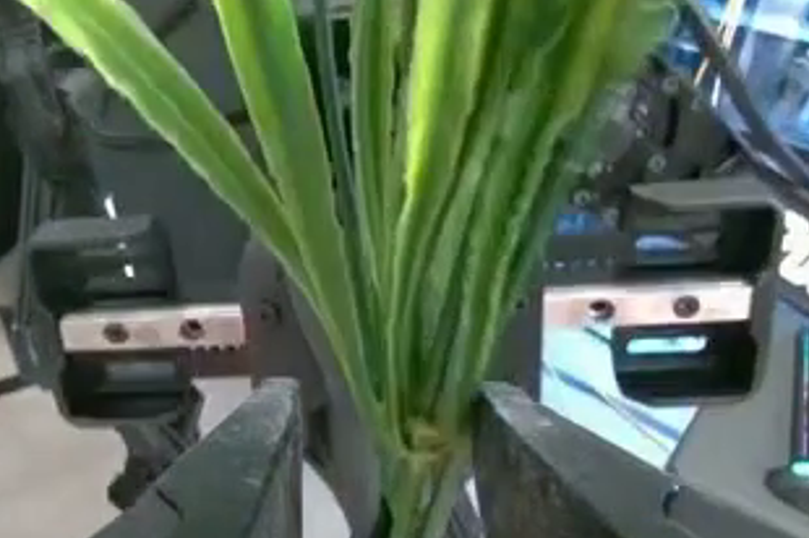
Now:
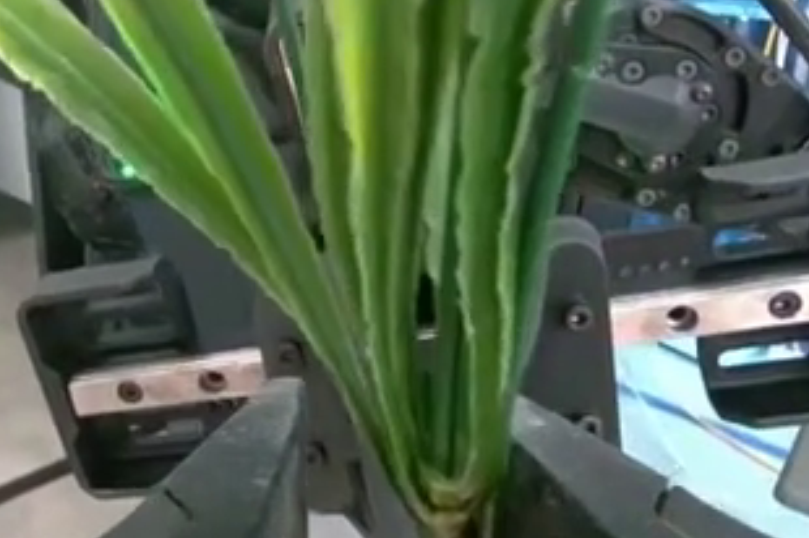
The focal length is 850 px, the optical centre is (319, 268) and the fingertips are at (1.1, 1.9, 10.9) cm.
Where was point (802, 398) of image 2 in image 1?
[689, 384]
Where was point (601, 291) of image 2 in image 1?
[538, 281]
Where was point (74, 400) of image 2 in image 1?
[63, 337]
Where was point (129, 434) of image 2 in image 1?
[105, 370]
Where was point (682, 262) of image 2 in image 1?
[607, 262]
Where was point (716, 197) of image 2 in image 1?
[641, 209]
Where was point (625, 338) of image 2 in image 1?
[552, 323]
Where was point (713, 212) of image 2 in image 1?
[637, 221]
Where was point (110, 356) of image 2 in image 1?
[99, 299]
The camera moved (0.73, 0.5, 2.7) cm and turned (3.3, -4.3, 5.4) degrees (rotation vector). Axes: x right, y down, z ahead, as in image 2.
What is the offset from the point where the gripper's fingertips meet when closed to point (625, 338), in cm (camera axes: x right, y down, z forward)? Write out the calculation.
Match in image 1: (552, 323)
Lens distortion: small, but the shift is too small to rely on once the turn is undone
Estimated depth ≈ 17.8 cm
Right of the camera = (x − centre x) × depth / focal length = (625 − 319) × 17.8 / 850 = 6.4 cm
Down from the camera = (y − centre y) × depth / focal length = (338 − 268) × 17.8 / 850 = 1.5 cm
Offset = (right, down, depth) − fingertips = (6.4, 1.5, 17.8) − (1.1, 1.9, 10.9) = (5.3, -0.4, 6.9) cm
Between the fingers? no
